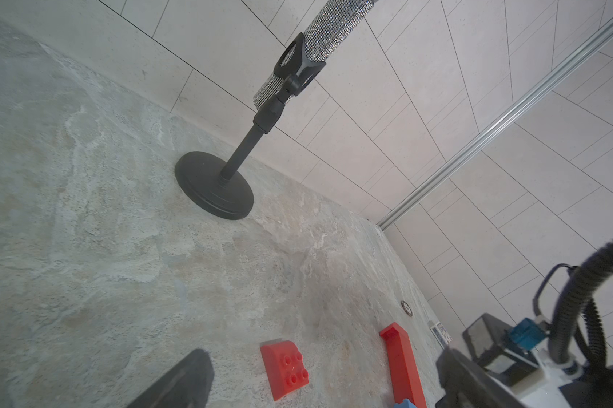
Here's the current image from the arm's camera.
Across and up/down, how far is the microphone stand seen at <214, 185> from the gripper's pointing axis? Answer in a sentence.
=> It's 14.7 cm to the left and 2.1 cm down in the gripper's frame.
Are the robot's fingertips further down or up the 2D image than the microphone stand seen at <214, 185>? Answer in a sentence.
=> The robot's fingertips are further down in the 2D image.
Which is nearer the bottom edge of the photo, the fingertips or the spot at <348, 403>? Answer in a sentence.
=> The spot at <348, 403> is closer to the bottom edge than the fingertips.
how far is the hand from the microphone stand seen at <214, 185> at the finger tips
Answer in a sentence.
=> The gap from the gripper tips to the microphone stand seen at <214, 185> is around 27.9 cm.
